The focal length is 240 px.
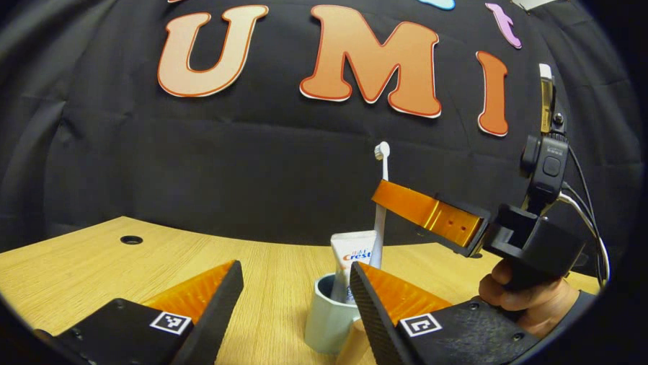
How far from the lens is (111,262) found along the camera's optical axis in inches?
10.76

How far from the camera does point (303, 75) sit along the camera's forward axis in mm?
502

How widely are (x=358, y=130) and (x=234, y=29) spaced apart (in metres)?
0.462

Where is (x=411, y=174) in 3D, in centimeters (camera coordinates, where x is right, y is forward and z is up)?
(23.5, 58.2, 2.1)

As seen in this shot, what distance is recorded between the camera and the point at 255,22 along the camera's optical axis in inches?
18.14

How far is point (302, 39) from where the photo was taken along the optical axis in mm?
485

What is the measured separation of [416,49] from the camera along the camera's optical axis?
517 mm

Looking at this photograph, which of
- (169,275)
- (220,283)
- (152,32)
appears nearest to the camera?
(220,283)

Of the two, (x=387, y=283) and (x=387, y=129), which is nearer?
(x=387, y=283)

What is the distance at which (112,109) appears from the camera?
1.451ft

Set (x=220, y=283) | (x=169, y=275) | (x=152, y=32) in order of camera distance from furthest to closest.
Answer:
1. (x=152, y=32)
2. (x=169, y=275)
3. (x=220, y=283)

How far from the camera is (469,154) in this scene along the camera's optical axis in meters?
0.594

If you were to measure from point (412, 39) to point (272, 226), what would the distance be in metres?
0.715

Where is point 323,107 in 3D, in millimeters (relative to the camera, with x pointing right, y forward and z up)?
(2, 522, 201)

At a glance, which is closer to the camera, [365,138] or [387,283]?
[387,283]

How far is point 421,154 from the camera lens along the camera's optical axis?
22.57 inches

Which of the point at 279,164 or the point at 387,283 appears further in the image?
the point at 279,164

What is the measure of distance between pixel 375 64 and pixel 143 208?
2.601 ft

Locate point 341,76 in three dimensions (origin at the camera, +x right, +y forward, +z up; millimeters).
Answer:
(49, 508, 292)

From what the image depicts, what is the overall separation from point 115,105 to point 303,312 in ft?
2.570

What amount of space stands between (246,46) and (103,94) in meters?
0.509

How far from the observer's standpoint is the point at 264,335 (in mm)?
229

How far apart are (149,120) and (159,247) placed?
0.392 m
